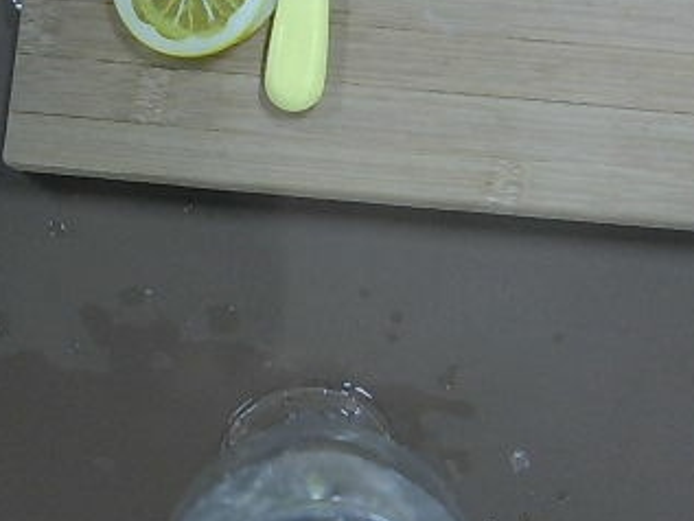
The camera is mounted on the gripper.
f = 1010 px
Input: how far away is the surface at (x=568, y=423) from the camera in this shot
Output: Estimated at 390 millimetres.
Input: Depth of the surface at (x=209, y=139) from the viewer?
Output: The camera is 372 millimetres from the surface at (x=209, y=139).
Input: Distance of the surface at (x=390, y=163) from the lens?
Output: It's about 375 millimetres away.
Input: Distance between the surface at (x=20, y=165) and the surface at (x=213, y=349) please
Output: That's roughly 100 millimetres.
Input: How much distance lies between the surface at (x=209, y=139) and the surface at (x=592, y=340), point to point?
Output: That's roughly 162 millimetres.
Input: Estimate how far from the lens the surface at (x=213, y=349) is.
Output: Somewhere near 385 millimetres.
Input: How far off is the surface at (x=244, y=22) from whoever took this picture?
Output: That's 365 millimetres.
Input: depth from camera for the surface at (x=20, y=165)
Output: It's about 369 millimetres away.
